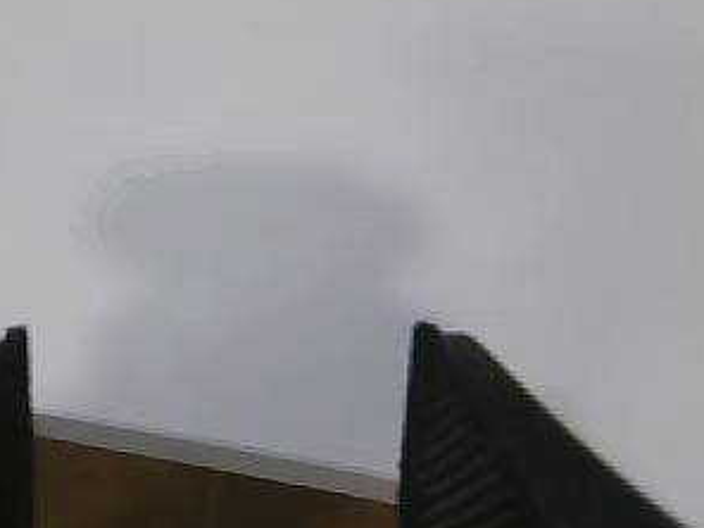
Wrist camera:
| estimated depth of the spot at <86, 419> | 324 mm |
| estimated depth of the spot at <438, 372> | 110 mm |
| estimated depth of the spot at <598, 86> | 406 mm |
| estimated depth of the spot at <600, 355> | 353 mm |
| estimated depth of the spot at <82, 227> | 356 mm |
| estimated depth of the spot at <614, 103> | 403 mm |
